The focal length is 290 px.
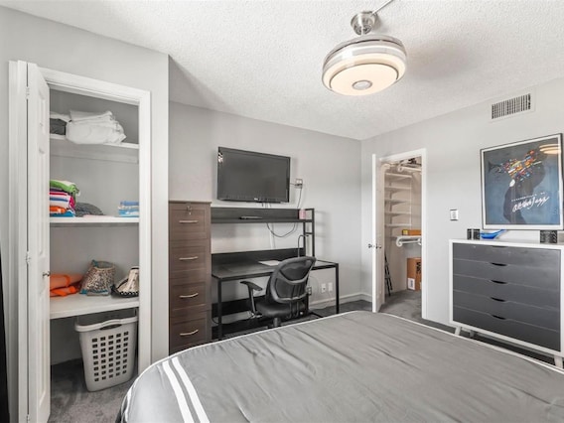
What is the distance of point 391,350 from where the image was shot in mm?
1377

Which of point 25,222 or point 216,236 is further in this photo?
point 216,236

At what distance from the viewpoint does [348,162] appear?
447 cm

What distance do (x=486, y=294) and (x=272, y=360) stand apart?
2400mm

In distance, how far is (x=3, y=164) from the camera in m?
1.56

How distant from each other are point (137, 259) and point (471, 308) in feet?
10.3

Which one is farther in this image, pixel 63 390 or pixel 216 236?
pixel 216 236

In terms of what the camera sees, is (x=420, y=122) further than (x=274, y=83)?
Yes

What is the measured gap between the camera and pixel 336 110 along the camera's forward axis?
3.34 m

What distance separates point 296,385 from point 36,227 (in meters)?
1.52

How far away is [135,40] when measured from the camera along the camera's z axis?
1971 millimetres

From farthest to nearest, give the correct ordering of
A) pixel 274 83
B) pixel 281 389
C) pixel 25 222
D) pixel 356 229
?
pixel 356 229
pixel 274 83
pixel 25 222
pixel 281 389

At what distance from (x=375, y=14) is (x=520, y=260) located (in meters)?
2.27

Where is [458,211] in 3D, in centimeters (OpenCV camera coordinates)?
(198, 1, 332)

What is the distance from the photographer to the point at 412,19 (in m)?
1.82

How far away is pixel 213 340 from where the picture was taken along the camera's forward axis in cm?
284

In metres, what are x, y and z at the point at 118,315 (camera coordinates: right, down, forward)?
(-1.35, 0.85, 2.31)

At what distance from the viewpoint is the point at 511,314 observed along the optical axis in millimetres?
2538

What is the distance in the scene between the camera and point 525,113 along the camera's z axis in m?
2.83

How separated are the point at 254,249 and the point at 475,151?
2692 millimetres

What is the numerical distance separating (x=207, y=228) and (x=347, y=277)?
8.22ft

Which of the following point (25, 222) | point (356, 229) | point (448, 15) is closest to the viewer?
point (25, 222)

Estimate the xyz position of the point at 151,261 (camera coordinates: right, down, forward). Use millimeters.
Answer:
(-951, 364, 2047)
